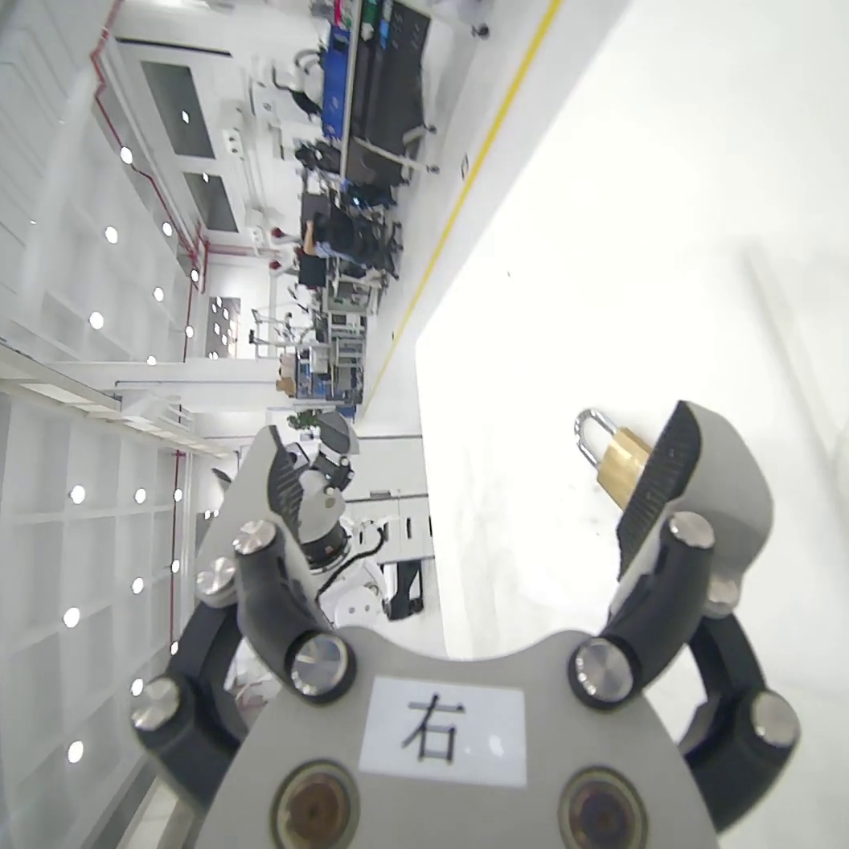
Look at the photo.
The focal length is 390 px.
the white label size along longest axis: 0.022m
